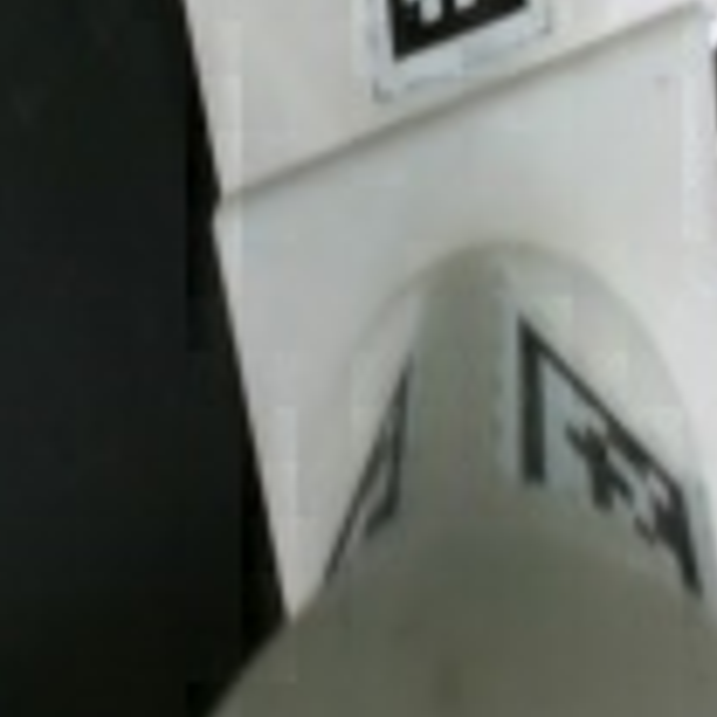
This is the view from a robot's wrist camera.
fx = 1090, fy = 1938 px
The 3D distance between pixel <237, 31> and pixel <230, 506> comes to five centimetres.
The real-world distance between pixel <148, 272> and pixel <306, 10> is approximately four centimetres.
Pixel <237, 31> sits seventeen centimetres from the camera.
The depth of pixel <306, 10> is seventeen centimetres.
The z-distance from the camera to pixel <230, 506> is twenty centimetres.
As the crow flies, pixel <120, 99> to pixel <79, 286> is two centimetres.
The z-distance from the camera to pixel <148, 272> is nineteen centimetres.
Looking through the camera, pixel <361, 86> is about seventeen centimetres away.
